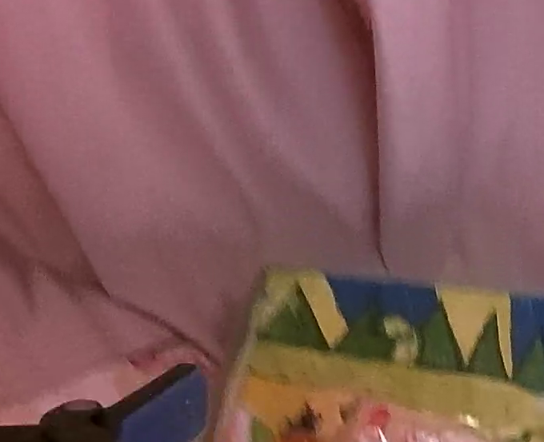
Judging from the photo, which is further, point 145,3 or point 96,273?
point 96,273

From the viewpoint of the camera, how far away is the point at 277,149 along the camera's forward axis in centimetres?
41.9

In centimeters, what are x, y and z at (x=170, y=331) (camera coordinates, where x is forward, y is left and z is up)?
(37.3, 6.6, -6.9)

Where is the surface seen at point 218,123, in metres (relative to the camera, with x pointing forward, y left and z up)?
(0.396, 0.037, 0.065)

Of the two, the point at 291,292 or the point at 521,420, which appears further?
the point at 291,292

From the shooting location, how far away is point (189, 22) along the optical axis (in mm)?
359

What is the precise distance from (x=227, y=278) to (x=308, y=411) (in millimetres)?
136

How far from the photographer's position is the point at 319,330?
0.388 metres

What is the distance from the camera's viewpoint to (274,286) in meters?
0.403

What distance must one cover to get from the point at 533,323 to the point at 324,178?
185 mm

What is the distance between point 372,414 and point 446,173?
25.4cm

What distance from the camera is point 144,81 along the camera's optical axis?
354mm

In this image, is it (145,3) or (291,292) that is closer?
(145,3)

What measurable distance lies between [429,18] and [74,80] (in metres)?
0.226

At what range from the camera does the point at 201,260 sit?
1.340 ft

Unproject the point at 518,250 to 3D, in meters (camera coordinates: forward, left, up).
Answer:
(0.475, -0.209, -0.025)

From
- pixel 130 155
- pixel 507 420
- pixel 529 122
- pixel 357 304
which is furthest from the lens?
pixel 529 122

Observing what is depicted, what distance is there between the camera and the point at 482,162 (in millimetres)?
459

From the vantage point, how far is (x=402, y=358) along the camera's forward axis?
369 millimetres

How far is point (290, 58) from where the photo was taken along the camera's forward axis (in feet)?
1.289

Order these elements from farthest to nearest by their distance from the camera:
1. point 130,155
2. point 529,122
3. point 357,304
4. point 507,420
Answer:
point 529,122
point 357,304
point 130,155
point 507,420

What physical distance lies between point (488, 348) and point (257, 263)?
17.2 cm

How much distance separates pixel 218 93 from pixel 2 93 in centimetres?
14.3
